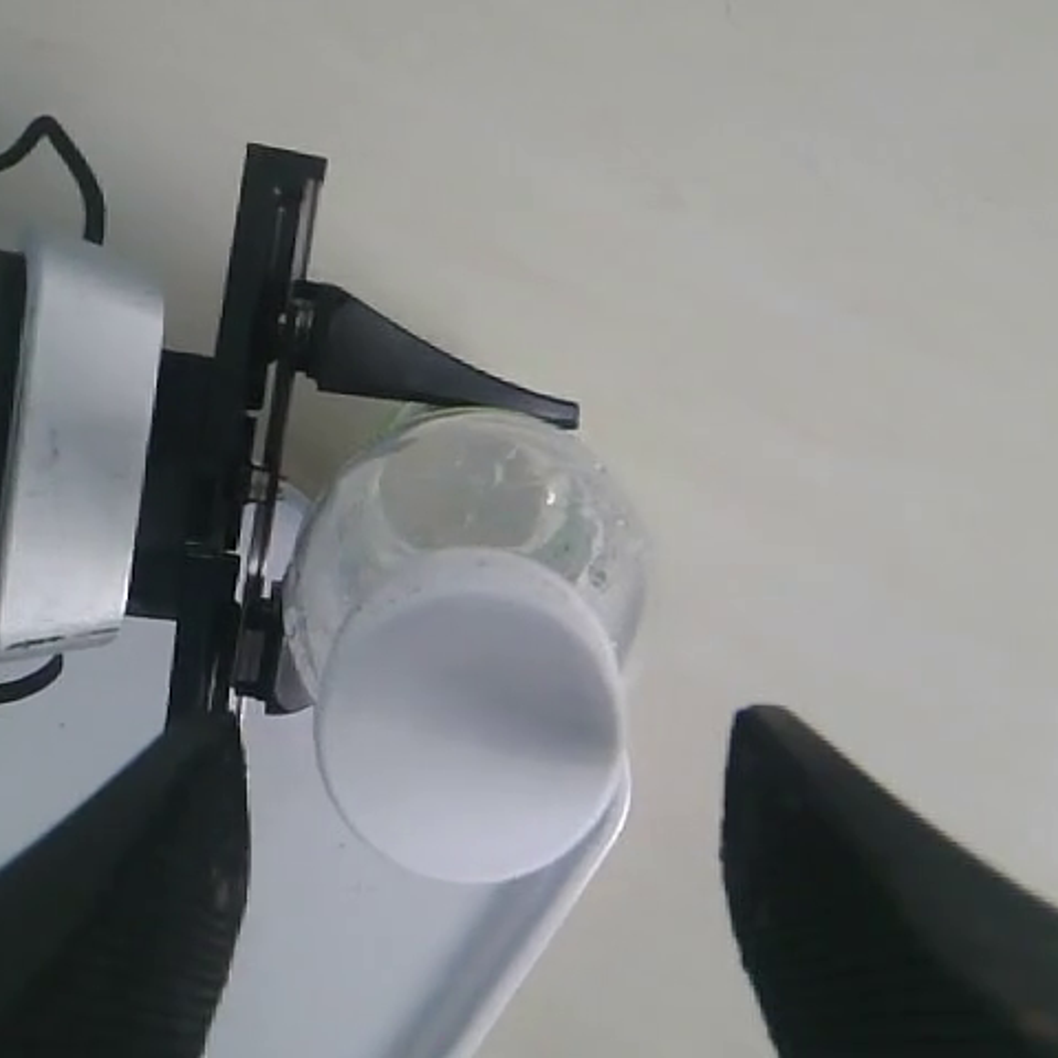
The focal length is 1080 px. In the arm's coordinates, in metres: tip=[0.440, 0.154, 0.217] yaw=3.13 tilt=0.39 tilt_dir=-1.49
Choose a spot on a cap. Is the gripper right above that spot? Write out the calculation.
Cap: at (470, 739)
Where the gripper would land: (491, 766)
Offset right in the picture ~ -0.003 m
Offset up in the picture ~ 0.003 m
Picture right, in the arm's axes = (cos(yaw), sin(yaw)) = (cos(3.13), sin(3.13)) = (-1.000, 0.012)
Picture up, in the arm's axes = (-sin(yaw), cos(yaw)) = (-0.012, -1.000)
Move = offset right * picture right + offset up * picture up = -0.003 * (-1.000, 0.012) + 0.003 * (-0.012, -1.000) = (0.003, -0.003) m
Target = tip + move = (0.440, 0.154) + (0.003, -0.003) = (0.443, 0.151) m
Distance to move = sqrt(0.003**2 + (-0.003)**2) = 0.004 m
Lined up (within 0.02 m)? 0.004 < 0.02, so yes
